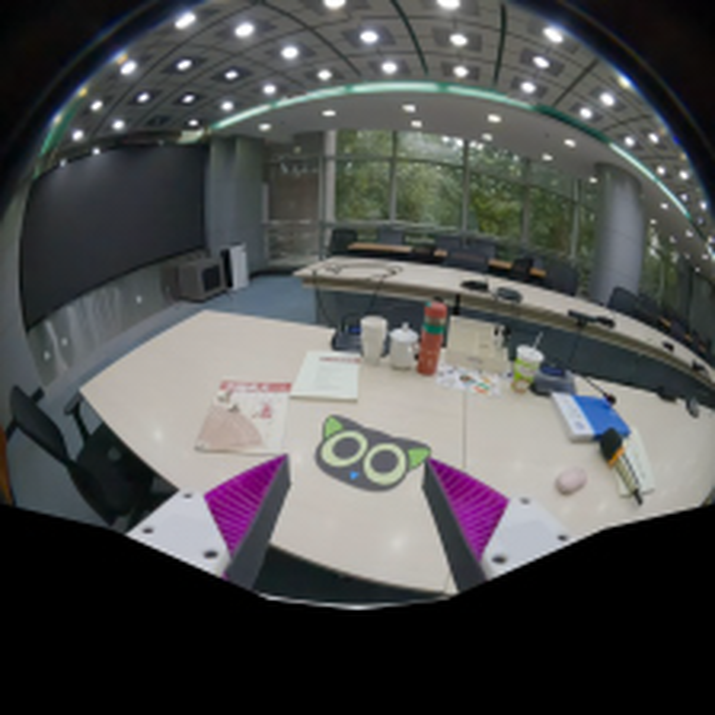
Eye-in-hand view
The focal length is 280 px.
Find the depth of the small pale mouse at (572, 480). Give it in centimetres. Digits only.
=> 42.2
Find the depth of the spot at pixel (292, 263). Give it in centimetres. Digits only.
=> 535.2
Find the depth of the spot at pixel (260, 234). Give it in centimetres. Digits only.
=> 500.4
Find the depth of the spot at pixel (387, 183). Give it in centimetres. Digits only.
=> 446.0
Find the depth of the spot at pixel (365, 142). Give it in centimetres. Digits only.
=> 410.6
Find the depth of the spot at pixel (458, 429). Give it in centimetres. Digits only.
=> 63.8
